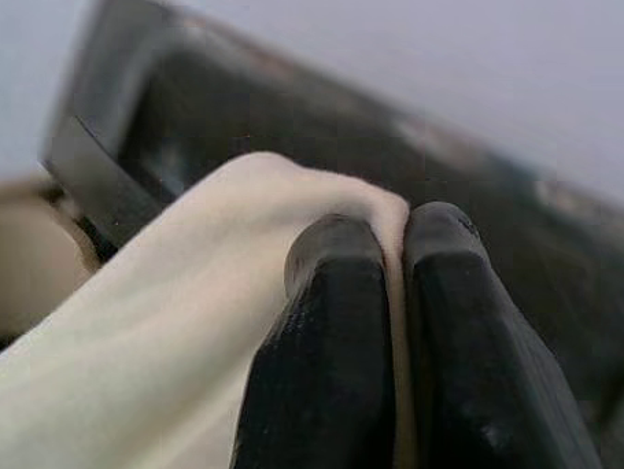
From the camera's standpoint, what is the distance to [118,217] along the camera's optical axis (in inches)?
13.64

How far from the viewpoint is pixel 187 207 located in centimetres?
11.5

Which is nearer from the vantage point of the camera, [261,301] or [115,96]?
[261,301]

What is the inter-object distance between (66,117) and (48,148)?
0.97 inches

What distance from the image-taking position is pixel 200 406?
3.85 inches

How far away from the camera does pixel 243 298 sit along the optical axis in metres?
0.097

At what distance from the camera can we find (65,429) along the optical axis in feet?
0.332

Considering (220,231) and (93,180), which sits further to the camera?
(93,180)

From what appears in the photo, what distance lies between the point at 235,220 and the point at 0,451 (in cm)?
5.9

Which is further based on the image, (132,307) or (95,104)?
(95,104)

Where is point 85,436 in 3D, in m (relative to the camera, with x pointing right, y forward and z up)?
(-0.040, 0.101, -0.035)

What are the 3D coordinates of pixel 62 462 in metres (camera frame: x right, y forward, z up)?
(-0.044, 0.102, -0.040)

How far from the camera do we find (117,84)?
347 millimetres

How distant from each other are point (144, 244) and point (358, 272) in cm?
5.9

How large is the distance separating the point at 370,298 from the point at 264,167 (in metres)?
0.056

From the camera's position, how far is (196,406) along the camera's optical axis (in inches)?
3.86

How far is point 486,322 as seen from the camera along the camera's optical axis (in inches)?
2.47

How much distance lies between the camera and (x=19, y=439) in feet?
0.339

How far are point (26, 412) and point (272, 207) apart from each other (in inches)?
2.28

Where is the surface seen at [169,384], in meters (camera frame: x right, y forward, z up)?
(-0.024, 0.098, -0.026)

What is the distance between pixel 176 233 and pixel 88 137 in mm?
273
